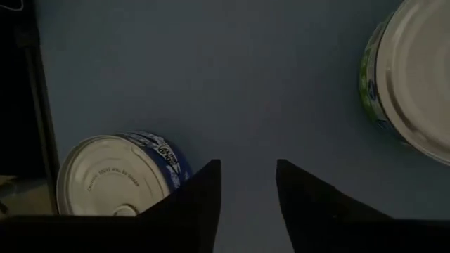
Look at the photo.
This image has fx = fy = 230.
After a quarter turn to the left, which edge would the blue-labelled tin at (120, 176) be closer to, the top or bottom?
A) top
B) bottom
B) bottom
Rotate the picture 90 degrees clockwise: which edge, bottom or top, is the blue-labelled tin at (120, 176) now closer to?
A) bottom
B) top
B) top
